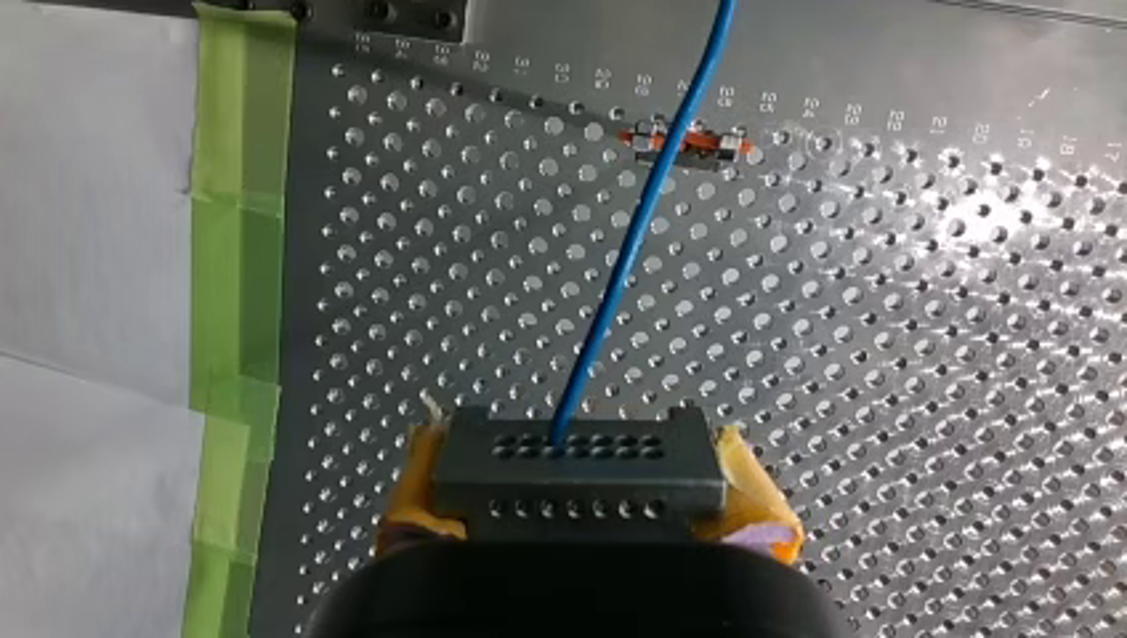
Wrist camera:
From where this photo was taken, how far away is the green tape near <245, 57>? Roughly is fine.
Seen from the camera, the green tape near <245, 57> lies at a depth of 40 centimetres.
